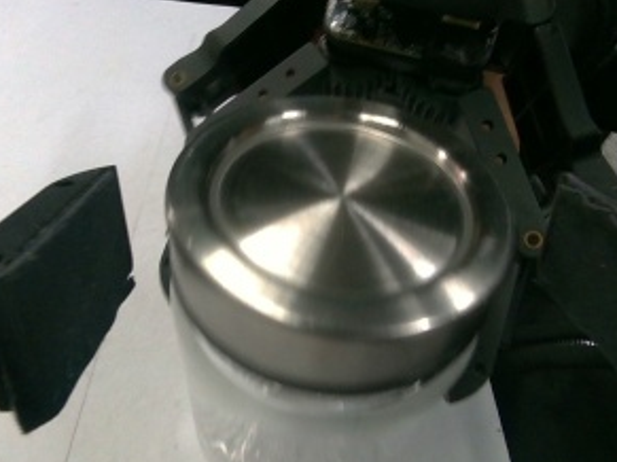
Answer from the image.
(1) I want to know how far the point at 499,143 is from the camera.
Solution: 5.2 inches
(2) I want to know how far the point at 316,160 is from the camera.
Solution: 4.0 inches
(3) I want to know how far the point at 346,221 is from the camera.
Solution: 3.7 inches
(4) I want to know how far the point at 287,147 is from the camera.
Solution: 4.1 inches
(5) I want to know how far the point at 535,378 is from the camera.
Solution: 9.6 inches
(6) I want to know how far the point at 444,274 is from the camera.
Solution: 3.4 inches
